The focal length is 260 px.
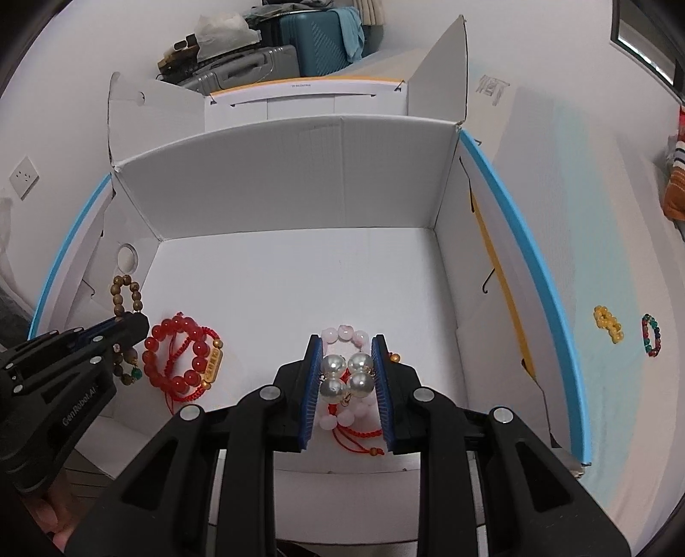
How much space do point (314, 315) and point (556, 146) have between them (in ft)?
2.195

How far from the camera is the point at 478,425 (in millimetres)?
65

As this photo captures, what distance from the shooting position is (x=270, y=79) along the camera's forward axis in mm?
582

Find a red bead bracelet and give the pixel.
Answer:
[182, 360]

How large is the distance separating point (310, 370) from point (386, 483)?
129 millimetres

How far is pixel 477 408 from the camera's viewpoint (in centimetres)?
15.3

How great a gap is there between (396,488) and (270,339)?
152mm

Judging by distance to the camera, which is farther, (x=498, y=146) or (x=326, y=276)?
(x=498, y=146)

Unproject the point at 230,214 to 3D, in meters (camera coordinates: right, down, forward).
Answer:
(-0.121, -0.066, 0.243)

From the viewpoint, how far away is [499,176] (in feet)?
1.094

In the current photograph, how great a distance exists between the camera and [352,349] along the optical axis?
0.643ft

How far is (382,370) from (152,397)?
0.218 m

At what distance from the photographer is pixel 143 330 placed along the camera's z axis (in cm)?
13.3

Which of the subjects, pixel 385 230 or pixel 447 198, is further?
pixel 385 230

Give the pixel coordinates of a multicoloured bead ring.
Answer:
(651, 341)

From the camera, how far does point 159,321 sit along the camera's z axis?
21.1cm

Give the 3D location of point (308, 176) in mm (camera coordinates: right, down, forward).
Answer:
(-35, -88, 212)

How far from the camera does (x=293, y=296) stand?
0.225 m

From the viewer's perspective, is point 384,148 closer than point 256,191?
Yes
